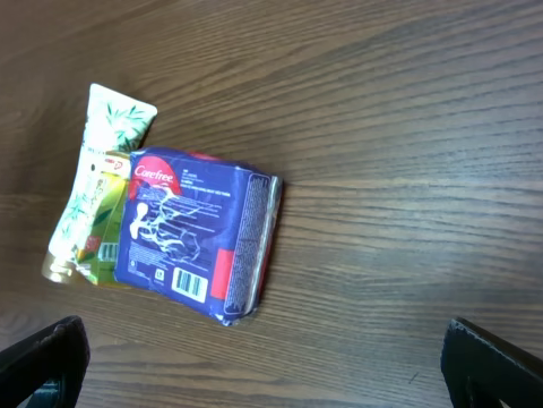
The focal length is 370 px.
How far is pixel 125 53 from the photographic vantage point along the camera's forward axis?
0.427 metres

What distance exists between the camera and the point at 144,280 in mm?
308

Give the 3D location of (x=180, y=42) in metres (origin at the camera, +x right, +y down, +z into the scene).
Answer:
(-0.097, -0.172, 0.387)

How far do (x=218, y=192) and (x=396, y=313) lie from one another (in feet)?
0.518

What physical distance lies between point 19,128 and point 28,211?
127 mm

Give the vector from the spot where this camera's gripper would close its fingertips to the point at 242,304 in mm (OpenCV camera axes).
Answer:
(-20, 44, 193)

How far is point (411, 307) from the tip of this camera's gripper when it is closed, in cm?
20.1

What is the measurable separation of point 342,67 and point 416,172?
0.106m

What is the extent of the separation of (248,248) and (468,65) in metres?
0.206

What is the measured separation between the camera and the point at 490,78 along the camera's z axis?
252 millimetres

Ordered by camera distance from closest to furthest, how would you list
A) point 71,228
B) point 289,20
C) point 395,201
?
point 395,201 → point 289,20 → point 71,228

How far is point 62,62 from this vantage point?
0.483m

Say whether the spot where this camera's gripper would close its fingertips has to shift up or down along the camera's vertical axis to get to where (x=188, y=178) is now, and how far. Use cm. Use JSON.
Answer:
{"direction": "up", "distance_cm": 5.5}

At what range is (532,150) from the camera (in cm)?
23.8

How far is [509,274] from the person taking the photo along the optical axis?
0.781 ft

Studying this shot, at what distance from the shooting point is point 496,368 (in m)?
0.075

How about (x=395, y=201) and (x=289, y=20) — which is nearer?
(x=395, y=201)

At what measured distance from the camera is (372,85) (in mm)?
289

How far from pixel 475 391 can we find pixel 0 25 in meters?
0.758

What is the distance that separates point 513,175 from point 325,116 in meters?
0.141

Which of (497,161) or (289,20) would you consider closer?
(497,161)

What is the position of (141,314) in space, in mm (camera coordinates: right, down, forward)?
(-136, 116, 381)

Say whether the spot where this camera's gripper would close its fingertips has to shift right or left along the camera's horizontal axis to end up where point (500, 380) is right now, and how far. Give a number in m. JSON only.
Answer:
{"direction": "right", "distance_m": 0.048}

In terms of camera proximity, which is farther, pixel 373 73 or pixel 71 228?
pixel 71 228

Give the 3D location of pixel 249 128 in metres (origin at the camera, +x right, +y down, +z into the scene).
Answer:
(-0.020, -0.069, 0.338)

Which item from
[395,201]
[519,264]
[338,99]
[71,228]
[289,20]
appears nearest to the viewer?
[519,264]

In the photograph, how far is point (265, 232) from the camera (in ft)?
0.974
